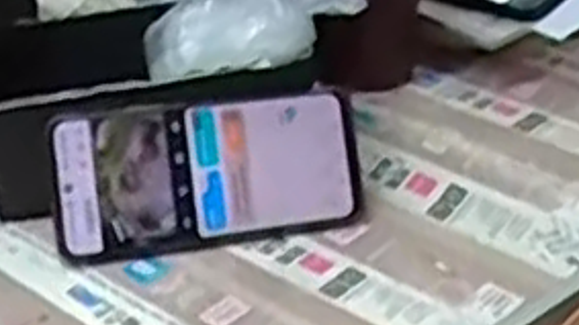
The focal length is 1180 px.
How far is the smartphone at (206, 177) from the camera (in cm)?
64.8
